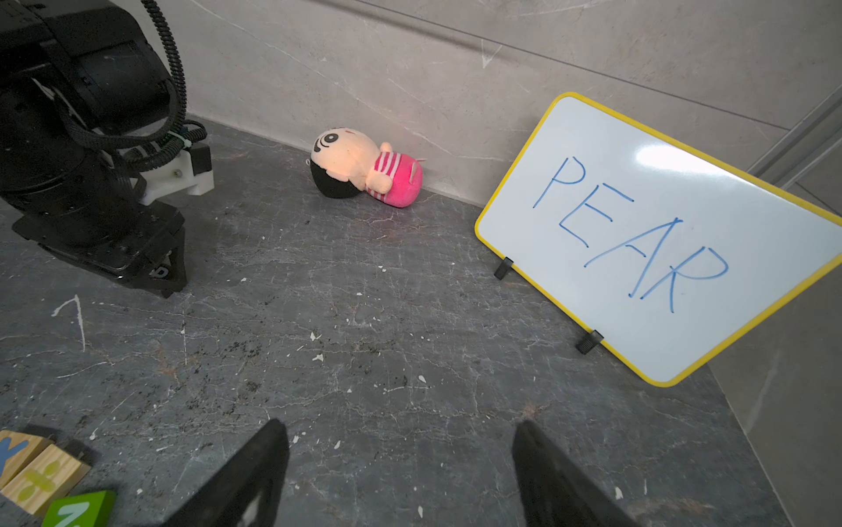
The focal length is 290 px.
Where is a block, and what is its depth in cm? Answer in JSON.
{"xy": [57, 480], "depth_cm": 20.4}
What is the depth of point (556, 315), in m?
0.409
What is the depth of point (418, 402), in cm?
29.7
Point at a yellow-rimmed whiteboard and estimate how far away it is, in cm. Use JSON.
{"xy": [668, 249], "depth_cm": 32.5}
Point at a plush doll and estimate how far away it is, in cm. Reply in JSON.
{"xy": [352, 167], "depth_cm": 42.9}
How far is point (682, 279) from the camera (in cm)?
31.9
